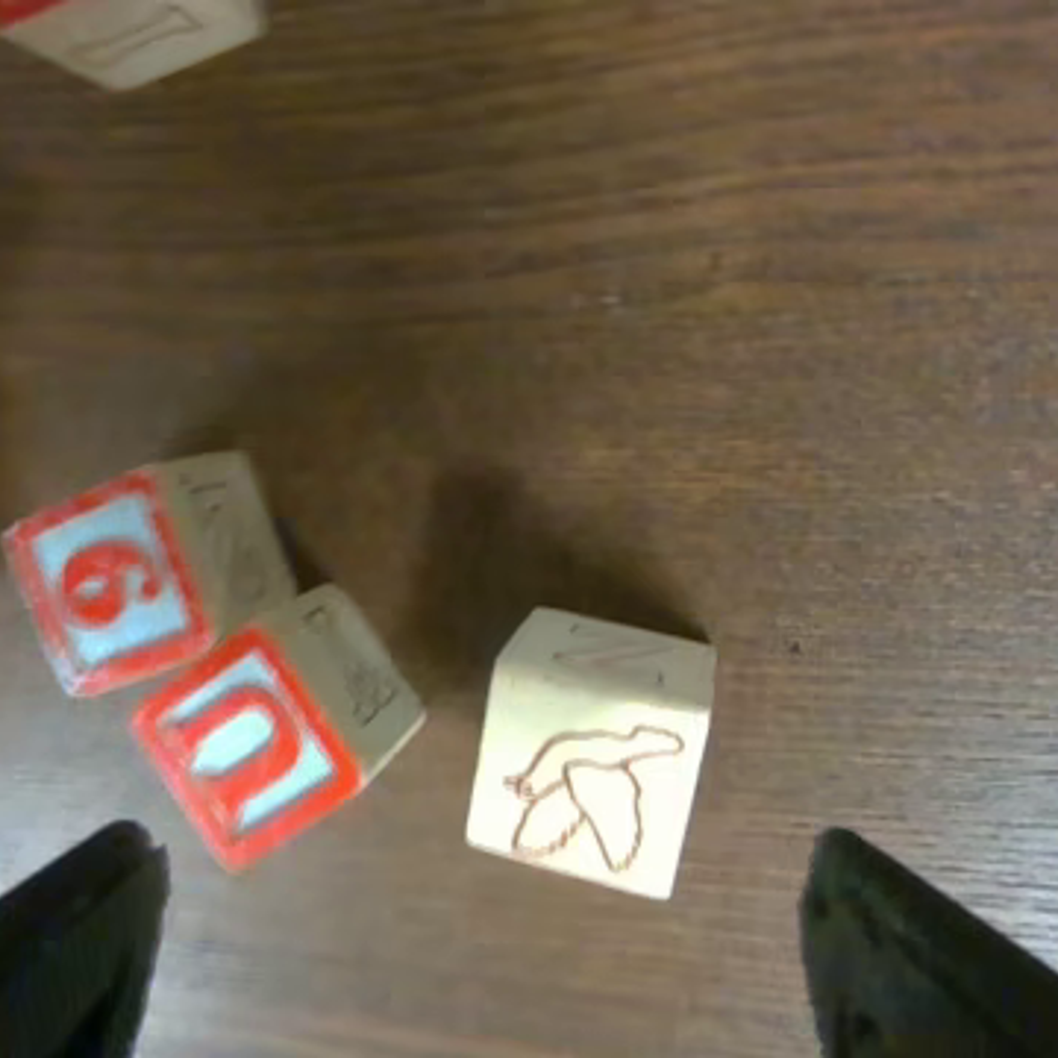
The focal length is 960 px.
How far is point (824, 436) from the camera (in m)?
0.15
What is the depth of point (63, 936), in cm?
7.4
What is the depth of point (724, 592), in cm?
15.7
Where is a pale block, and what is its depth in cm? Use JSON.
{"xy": [592, 745], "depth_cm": 13.3}
